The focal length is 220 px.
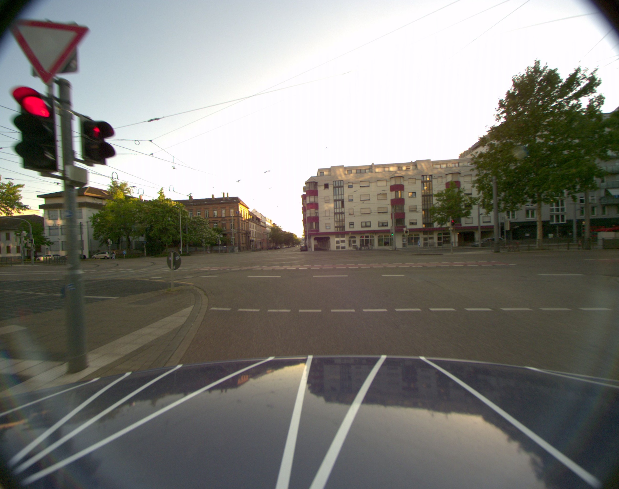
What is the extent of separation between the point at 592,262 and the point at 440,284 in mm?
11492

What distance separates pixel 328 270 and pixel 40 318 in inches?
413

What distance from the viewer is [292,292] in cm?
715

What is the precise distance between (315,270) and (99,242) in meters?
66.6

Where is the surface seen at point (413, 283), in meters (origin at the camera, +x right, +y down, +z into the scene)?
(3.99, 1.41, 8.48)

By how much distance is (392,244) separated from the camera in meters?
40.4

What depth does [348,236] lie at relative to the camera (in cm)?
4510

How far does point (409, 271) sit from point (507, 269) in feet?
15.6

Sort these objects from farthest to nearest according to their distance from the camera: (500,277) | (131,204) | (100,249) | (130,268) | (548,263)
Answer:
1. (100,249)
2. (131,204)
3. (130,268)
4. (548,263)
5. (500,277)

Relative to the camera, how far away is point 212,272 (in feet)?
42.6

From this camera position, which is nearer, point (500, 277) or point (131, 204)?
point (500, 277)

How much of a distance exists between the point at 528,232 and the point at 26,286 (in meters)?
64.2

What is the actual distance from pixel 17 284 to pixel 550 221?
6980cm

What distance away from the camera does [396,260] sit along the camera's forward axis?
642 inches

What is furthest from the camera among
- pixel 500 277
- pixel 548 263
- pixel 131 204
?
pixel 131 204

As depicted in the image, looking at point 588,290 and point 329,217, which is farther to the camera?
point 329,217

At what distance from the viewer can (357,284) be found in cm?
843

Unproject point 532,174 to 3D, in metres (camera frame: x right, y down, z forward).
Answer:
(18.63, -6.08, 18.28)

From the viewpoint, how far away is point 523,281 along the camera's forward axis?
834 cm

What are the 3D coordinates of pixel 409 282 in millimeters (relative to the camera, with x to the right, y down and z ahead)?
(3919, 1395, 8622)

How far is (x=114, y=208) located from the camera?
42.9 metres

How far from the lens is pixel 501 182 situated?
20.5 meters

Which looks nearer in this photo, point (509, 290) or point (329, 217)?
point (509, 290)
